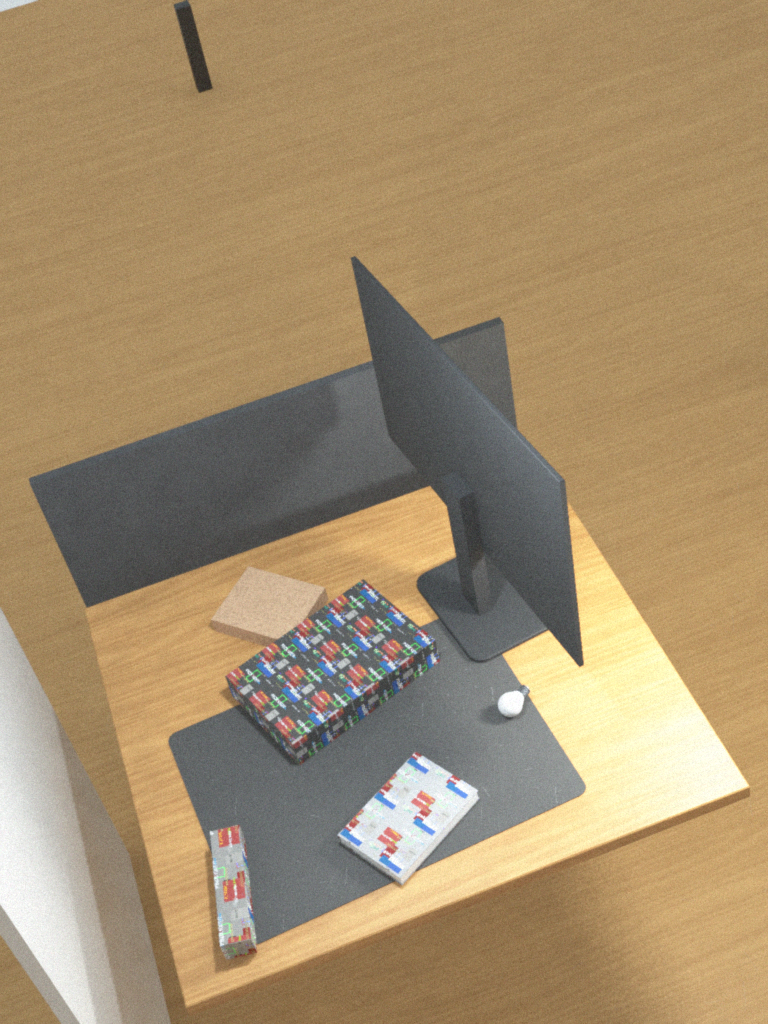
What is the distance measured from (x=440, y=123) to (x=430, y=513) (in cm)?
259.7

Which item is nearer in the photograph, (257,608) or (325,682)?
(325,682)

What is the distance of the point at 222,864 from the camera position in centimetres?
211.8

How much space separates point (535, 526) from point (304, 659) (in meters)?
0.501

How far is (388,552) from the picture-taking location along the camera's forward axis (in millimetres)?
2550

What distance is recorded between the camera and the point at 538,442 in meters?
3.735

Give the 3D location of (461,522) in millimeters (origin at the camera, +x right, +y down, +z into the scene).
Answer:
(117, 16, 2257)

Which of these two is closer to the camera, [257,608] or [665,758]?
[665,758]

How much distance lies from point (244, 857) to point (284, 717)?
228mm

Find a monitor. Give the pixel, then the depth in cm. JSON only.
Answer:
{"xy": [479, 492], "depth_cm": 219.7}

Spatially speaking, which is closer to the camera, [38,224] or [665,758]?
[665,758]

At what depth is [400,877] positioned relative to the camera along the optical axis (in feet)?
6.822

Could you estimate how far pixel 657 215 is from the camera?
4.322m

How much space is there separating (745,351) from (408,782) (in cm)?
205.5

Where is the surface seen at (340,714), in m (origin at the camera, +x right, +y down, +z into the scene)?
(-0.066, 0.308, 2.265)

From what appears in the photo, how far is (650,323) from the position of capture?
3988 mm

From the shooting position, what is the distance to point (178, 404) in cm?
406.7

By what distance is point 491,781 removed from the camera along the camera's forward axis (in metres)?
2.190
